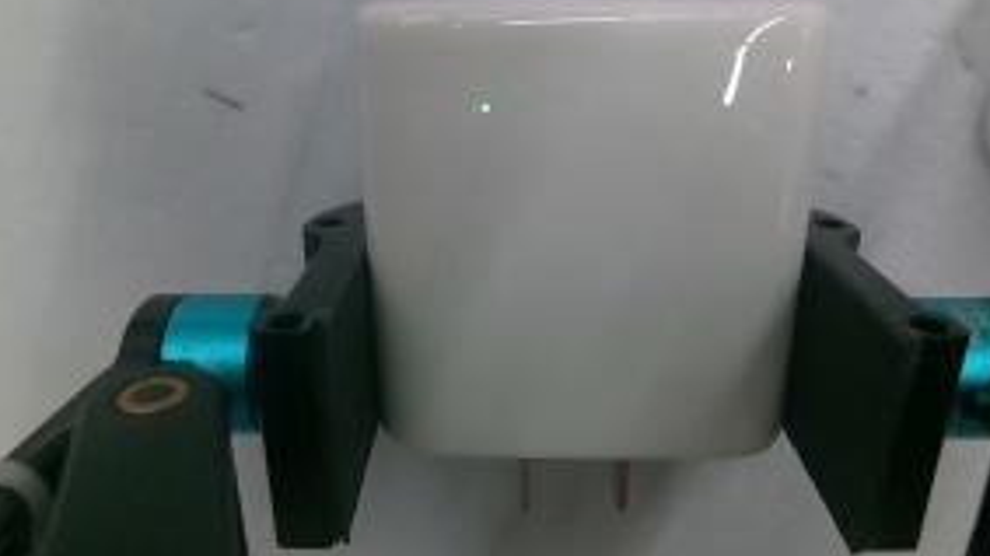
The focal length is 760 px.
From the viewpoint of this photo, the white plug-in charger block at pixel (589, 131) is 70 millimetres away.
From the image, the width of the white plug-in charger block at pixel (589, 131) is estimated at 42 millimetres.
